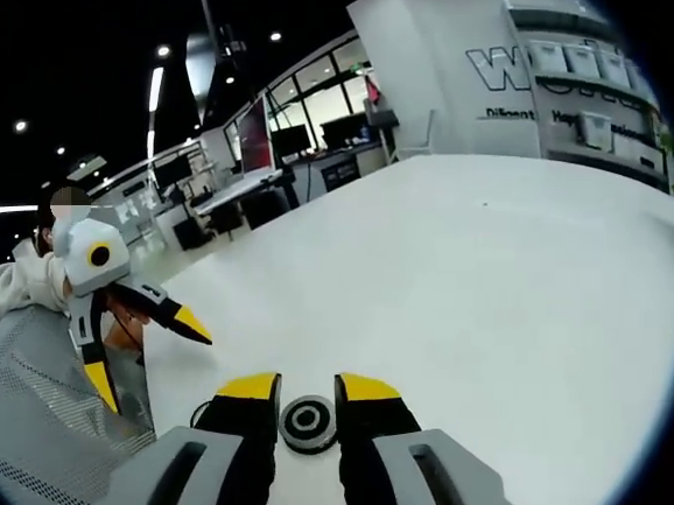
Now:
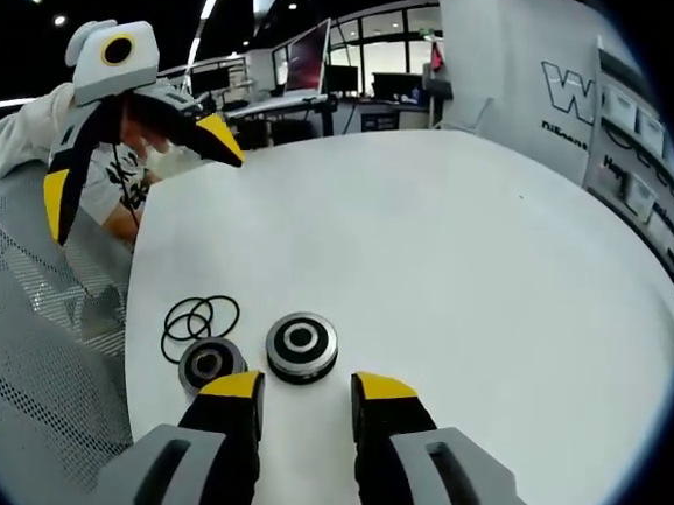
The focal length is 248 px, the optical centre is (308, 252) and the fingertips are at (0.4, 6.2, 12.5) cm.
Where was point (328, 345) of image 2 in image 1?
[329, 422]
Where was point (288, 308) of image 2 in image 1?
[294, 389]
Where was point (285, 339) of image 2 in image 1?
[293, 422]
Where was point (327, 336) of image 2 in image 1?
[328, 414]
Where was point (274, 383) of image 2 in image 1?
[287, 451]
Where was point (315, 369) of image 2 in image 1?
[321, 443]
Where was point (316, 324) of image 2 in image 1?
[318, 405]
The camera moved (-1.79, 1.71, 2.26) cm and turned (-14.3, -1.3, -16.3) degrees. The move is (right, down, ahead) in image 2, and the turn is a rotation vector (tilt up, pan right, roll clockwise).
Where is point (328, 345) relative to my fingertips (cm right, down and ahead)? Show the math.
In image 1: (329, 422)
Lens distortion: too large to triangulate
Estimated depth ≈ 13.1 cm
Right of the camera ≈ 1.1 cm
Down from the camera ≈ 5.2 cm
Offset = (right, down, depth) − fingertips = (1.1, 5.2, 13.1) − (0.4, 6.2, 12.5) = (0.7, -1.0, 0.6) cm
If I closed now, would that point be between the fingertips? maybe
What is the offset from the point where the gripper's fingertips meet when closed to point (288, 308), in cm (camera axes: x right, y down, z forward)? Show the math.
In image 1: (294, 389)
Lens distortion: too large to triangulate
Estimated depth ≈ 17.8 cm
Right of the camera = (x − centre x) × depth ÷ focal length = (288 − 308) × 17.8 ÷ 248 = -1.4 cm
Down from the camera = (y − centre y) × depth ÷ focal length = (308 − 252) × 17.8 ÷ 248 = 4.0 cm
Offset = (right, down, depth) − fingertips = (-1.4, 4.0, 17.8) − (0.4, 6.2, 12.5) = (-1.8, -2.2, 5.3) cm
If I closed now, would that point be between the fingertips? no
